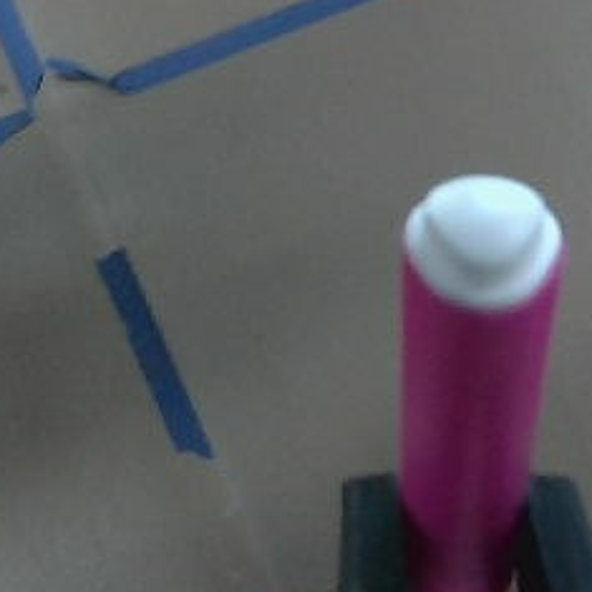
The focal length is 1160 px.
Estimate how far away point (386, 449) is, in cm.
36.3
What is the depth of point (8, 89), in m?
0.40
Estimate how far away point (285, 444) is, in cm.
36.1
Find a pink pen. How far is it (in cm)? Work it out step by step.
Position in the image: (474, 464)
Edges: (399, 452), (532, 454)
Size in the image = √((532 − 399)² + (454 − 452)²) = 133 px
Actual size ≈ 1.5 cm
Distance from the camera = focal length × actual size ÷ size in the image = 1160 × 1.5 ÷ 133 = 13.1 cm
